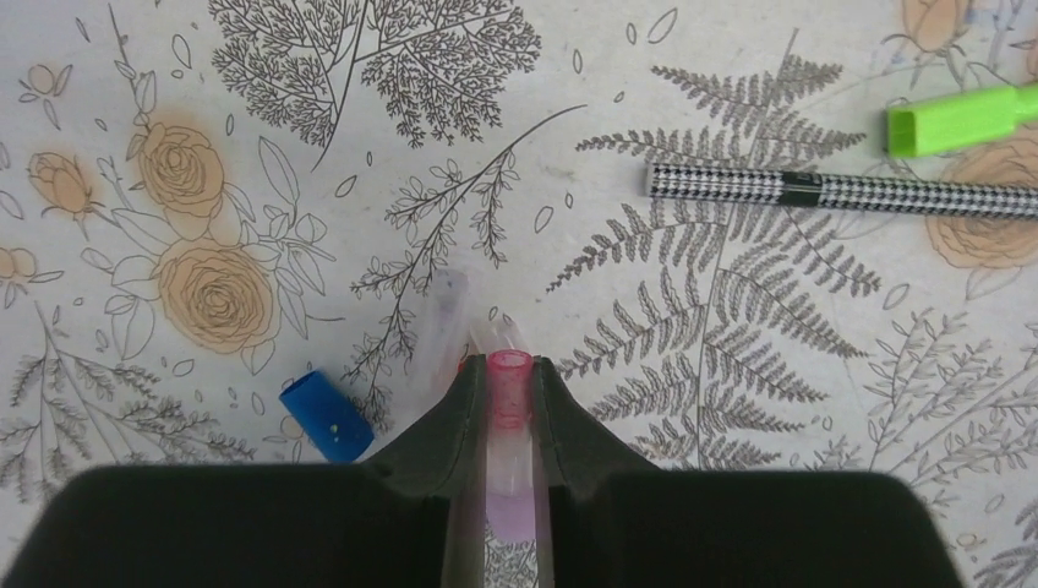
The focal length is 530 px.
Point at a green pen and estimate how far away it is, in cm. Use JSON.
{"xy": [939, 125], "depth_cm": 13.0}
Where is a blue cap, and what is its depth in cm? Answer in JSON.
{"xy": [337, 428], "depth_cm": 17.1}
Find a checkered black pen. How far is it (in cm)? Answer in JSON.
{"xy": [719, 184], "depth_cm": 14.1}
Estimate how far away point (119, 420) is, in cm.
18.9
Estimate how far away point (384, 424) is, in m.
0.18
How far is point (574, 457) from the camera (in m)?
0.08
